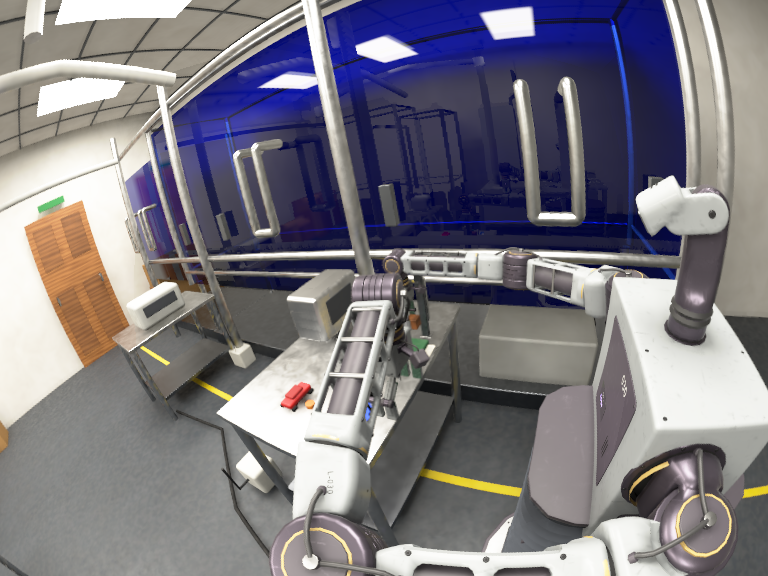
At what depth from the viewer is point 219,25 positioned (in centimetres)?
210.1

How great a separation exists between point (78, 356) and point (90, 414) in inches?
60.68

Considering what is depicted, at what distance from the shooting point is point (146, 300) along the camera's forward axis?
6.537 feet

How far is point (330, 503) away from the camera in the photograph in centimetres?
25.6

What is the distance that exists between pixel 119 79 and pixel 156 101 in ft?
11.284

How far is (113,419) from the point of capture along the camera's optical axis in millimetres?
2070

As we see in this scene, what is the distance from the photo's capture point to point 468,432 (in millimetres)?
1657

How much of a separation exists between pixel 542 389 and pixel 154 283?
402.8 centimetres

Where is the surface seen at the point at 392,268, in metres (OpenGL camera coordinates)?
(0.027, 0.062, -1.016)

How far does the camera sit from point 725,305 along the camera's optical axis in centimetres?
170.0

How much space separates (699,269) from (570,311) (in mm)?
1717

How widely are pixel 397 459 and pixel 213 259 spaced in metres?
1.965

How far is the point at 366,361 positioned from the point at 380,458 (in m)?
1.215

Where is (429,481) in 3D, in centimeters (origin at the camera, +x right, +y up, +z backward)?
(23.3, -99.3, -141.4)

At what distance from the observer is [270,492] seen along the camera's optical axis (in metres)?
1.453

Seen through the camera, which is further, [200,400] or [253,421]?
[200,400]

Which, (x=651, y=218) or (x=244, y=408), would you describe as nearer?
(x=651, y=218)

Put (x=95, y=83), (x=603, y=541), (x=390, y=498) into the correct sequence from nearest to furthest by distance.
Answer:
(x=603, y=541) → (x=390, y=498) → (x=95, y=83)

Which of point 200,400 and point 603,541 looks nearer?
point 603,541

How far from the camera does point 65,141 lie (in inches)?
99.05

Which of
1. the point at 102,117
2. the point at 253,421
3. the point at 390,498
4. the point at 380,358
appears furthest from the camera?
the point at 102,117

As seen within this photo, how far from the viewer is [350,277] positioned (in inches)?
58.01

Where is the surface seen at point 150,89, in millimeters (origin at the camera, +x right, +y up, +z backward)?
(-3142, 2671, -2867)
